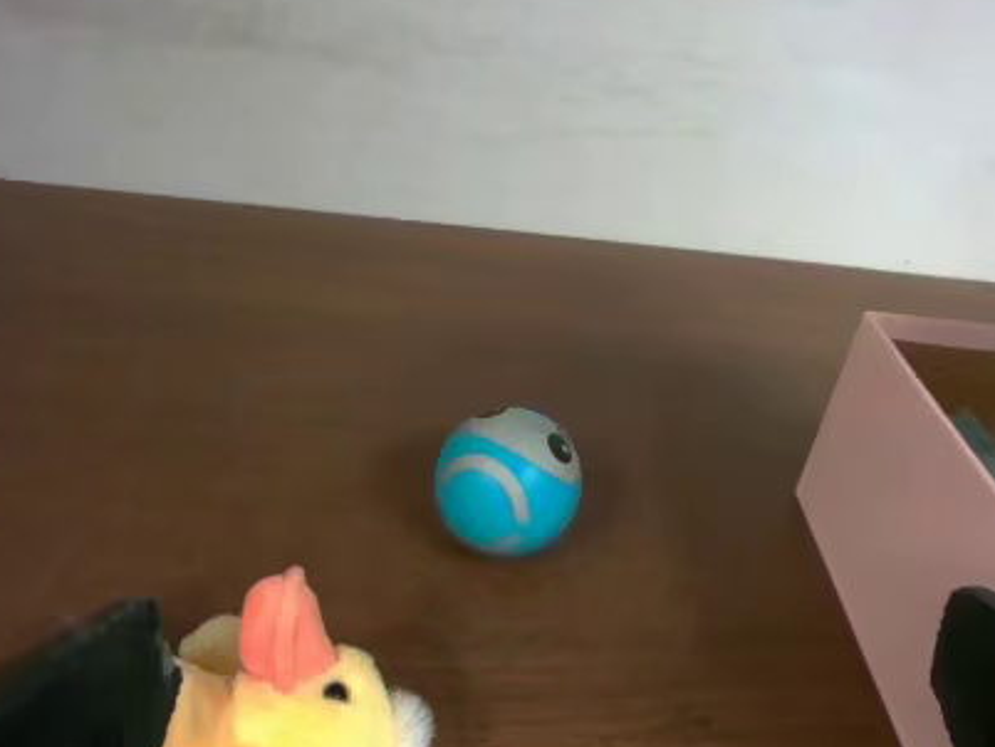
Direction to move the gripper sideways, toward the yellow plush duck: left.
In the image, the sideways direction away from the blue ball for the gripper is right.
Considering only the image's vertical axis, the way the yellow plush duck lies from the blue ball is down.
